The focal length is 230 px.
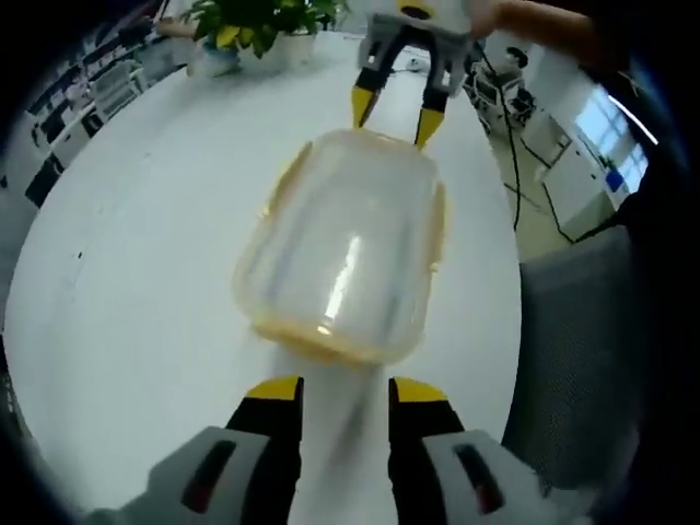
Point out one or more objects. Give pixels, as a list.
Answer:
- round white table [143, 284]
- green potted plant [263, 27]

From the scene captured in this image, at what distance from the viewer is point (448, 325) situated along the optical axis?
19.6 cm

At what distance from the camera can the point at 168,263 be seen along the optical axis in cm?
18.3

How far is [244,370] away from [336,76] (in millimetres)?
606

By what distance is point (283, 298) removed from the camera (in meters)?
0.183

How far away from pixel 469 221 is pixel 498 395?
0.673 ft

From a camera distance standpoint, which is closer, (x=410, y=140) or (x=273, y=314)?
(x=273, y=314)

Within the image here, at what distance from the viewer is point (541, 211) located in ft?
5.773

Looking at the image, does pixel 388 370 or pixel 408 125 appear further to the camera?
pixel 408 125

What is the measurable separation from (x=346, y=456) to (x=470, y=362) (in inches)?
5.48

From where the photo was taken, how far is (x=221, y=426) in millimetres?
133

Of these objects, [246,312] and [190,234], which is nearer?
[246,312]

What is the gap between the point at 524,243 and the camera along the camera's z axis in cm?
151.2

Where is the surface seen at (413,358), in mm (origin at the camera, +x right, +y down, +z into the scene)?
(57, 74, 180)

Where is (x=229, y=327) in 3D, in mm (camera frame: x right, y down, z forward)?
(-97, 47, 169)

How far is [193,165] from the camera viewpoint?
23.9 centimetres

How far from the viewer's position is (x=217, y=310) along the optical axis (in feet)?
0.569

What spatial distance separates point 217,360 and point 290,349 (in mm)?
64
